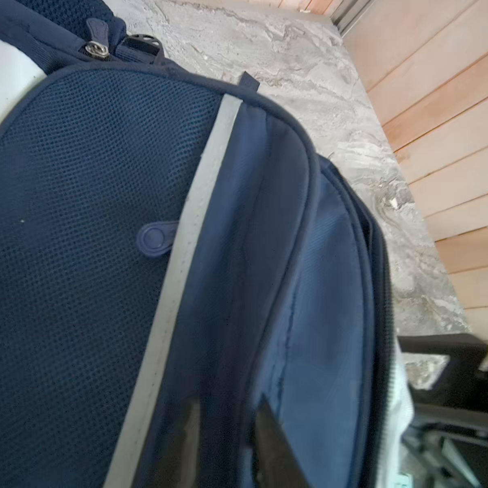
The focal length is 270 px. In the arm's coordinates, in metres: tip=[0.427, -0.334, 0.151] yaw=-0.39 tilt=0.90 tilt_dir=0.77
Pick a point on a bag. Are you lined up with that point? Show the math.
Bag: pixel (133, 324)
Where the gripper would land if lowered straight down: (222, 408)
Offset right in the image ≈ -0.028 m
Offset up in the image ≈ 0.028 m
Image right, in the arm's axes = (cos(yaw), sin(yaw)) = (cos(-0.39), sin(-0.39)) = (0.925, -0.380)
Image up, in the arm's axes = (-sin(yaw), cos(yaw)) = (0.380, 0.925)
Move = offset right × image right + offset up × image up = -0.028 × (0.925, -0.380) + 0.028 × (0.380, 0.925) = (-0.015, 0.037) m
Target = tip + move = (0.427, -0.334) + (-0.015, 0.037) = (0.412, -0.297) m
Length of the move = √((-0.015)² + 0.037²) = 0.040 m
Lined up (within 0.02 m)? 0.040 ≥ 0.02, so no
